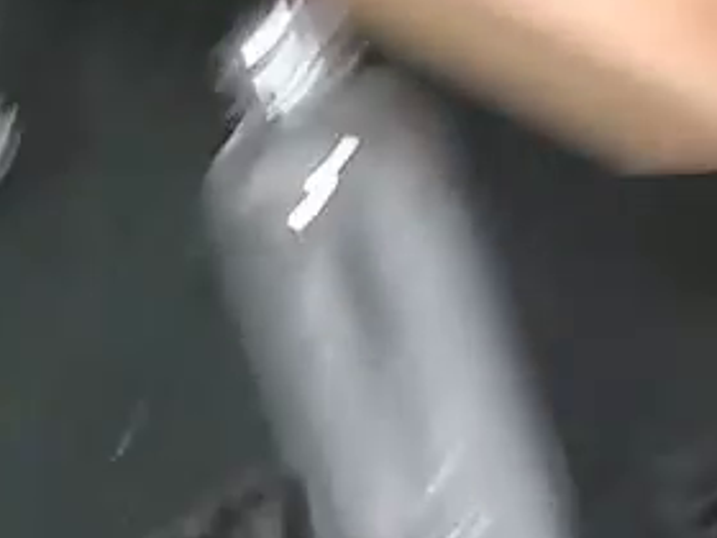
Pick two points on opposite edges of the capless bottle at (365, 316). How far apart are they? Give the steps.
Actual size ≈ 5.2 cm
Edges: (250, 358), (493, 271)
Size in the image = √((493 − 250)² + (358 − 271)²) = 258 px
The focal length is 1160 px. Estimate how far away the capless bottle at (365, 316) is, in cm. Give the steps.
Depth = focal length × actual size ÷ size in the image = 1160 × 5.2 ÷ 258 = 23.4 cm
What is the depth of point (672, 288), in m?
0.253
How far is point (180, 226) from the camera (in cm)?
21.0
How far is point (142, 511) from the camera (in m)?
0.217
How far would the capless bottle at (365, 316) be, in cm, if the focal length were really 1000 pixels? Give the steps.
Depth = focal length × actual size ÷ size in the image = 1000 × 5.2 ÷ 258 = 20.2 cm
